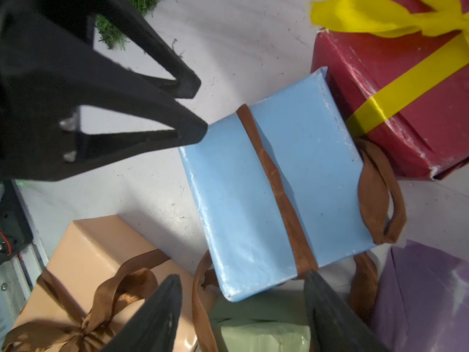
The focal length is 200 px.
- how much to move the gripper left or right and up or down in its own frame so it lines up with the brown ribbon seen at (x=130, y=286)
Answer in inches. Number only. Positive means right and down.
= [-3.9, 3.0]
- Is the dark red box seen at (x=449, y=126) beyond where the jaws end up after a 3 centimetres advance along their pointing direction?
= Yes.
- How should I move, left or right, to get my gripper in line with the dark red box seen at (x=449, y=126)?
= right
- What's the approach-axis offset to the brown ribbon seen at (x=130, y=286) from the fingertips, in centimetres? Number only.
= 5.1
